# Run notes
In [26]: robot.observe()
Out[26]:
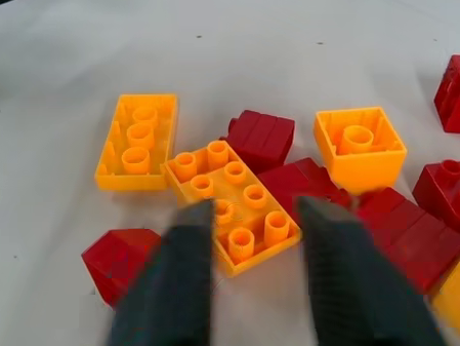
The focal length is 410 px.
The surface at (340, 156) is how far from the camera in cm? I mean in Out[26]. 17.3 centimeters
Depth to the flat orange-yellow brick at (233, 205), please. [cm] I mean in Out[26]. 15.9 centimeters
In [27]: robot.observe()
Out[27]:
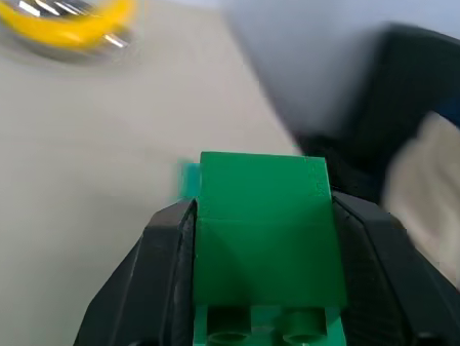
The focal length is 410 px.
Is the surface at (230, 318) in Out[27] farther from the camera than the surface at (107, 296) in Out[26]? no
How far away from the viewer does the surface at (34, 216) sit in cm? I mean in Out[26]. 18.3 centimeters
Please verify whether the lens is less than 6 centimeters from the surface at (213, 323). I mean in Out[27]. no
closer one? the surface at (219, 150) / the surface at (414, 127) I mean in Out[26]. the surface at (219, 150)
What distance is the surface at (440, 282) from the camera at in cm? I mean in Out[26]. 14.7 centimeters
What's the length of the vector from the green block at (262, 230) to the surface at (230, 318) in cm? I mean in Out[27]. 2.0 centimeters
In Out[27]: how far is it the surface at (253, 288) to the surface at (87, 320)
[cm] 3.3 centimeters
